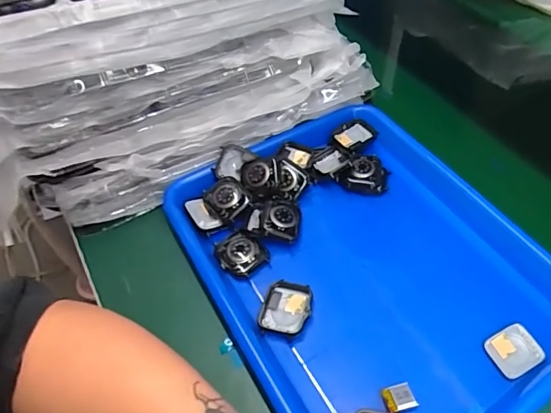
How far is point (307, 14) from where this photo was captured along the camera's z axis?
446 mm

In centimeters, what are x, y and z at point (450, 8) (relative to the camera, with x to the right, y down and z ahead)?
(34.8, -39.5, 86.9)

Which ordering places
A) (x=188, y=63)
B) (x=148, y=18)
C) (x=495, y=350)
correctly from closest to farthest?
(x=495, y=350), (x=148, y=18), (x=188, y=63)

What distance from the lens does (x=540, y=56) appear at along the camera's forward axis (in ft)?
2.648

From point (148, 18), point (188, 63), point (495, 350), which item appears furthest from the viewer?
point (188, 63)

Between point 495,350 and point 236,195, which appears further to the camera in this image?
point 236,195

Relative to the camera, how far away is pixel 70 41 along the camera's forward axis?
14.93 inches

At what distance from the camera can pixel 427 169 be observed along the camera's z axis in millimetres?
459

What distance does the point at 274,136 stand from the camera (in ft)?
1.597

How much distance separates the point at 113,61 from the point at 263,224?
0.184m

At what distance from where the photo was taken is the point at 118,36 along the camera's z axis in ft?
1.278

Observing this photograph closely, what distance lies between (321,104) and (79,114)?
225mm

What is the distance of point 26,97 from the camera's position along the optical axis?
15.58 inches

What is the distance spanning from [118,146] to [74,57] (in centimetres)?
8.3

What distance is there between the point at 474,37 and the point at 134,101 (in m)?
0.616

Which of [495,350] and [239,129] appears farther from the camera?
[239,129]

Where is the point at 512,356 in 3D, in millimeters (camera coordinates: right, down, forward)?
(182, 115, 345)

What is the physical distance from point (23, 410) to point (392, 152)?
36.3cm

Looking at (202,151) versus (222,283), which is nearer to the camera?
(222,283)

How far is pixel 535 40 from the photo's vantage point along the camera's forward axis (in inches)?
30.41

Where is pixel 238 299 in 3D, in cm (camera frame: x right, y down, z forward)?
(-2.9, 7.7, 40.7)

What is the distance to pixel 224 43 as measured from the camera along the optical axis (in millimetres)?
430
